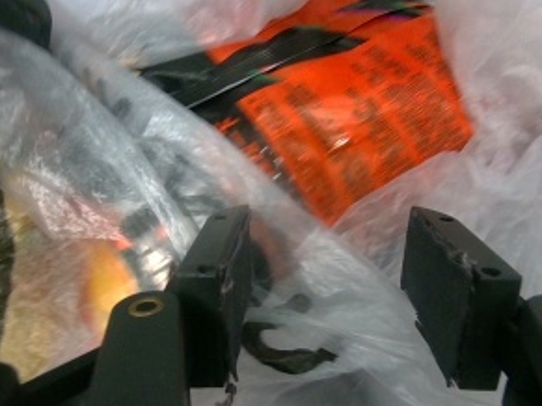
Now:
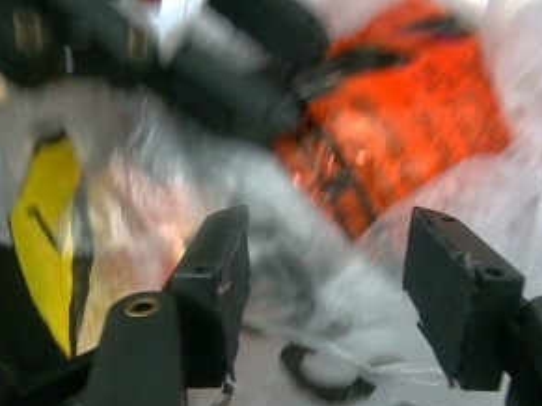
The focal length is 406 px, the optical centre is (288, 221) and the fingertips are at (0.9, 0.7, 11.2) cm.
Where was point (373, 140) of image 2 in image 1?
[314, 139]
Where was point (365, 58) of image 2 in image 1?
[303, 41]
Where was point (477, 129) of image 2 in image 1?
[433, 124]
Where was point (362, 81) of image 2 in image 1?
[301, 71]
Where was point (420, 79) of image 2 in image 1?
[365, 66]
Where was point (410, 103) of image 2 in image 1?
[353, 96]
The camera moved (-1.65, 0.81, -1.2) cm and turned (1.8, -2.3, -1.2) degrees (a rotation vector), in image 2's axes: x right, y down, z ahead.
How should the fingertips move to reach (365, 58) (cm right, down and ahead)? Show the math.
Same point in image 1: (303, 41)
Lens distortion: small
Without the rotation = (303, 41) rotated by (-1.8, 2.3, 1.2) degrees = (323, 56)
Shift in x = 323 - 365 = -42 px
Pixels from centre = 323 - 288 = 35 px
Depth = (focal length * move right - pixels from centre * move ahead) / shift = (406 * (-1.65) - 35 * (-1.2)) / (-42) = (-669.9 - (-42)) / (-42) = -627.9 / (-42) = 14.9 cm
Right of the camera = (x - centre x) * depth / focal length = (365 - 288) * 14.9 / 406 = 2.8 cm
Down from the camera = (y - centre y) * depth / focal length = (58 - 221) * 14.9 / 406 = -6.0 cm
Offset = (right, down, depth) - fingertips = (2.8, -6.0, 14.9) - (0.9, 0.7, 11.2) = (1.9, -6.7, 3.7) cm
Between the fingers? no
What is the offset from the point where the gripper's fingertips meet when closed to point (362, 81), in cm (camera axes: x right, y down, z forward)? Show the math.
Same point in image 1: (301, 71)
Lens distortion: small
Without the rotation = (301, 71) rotated by (-1.8, 2.3, 1.2) degrees = (320, 85)
Shift in x = 320 - 362 = -42 px
Pixels from centre = 320 - 288 = 32 px
Depth = (focal length * move right - pixels from centre * move ahead) / shift = (406 * (-1.65) - 32 * (-1.2)) / (-42) = (-669.9 - (-38.4)) / (-42) = -631.5 / (-42) = 15.0 cm
Right of the camera = (x - centre x) * depth / focal length = (362 - 288) * 15.0 / 406 = 2.7 cm
Down from the camera = (y - centre y) * depth / focal length = (81 - 221) * 15.0 / 406 = -5.2 cm
Offset = (right, down, depth) - fingertips = (2.7, -5.2, 15.0) - (0.9, 0.7, 11.2) = (1.8, -5.9, 3.8) cm
Between the fingers? no
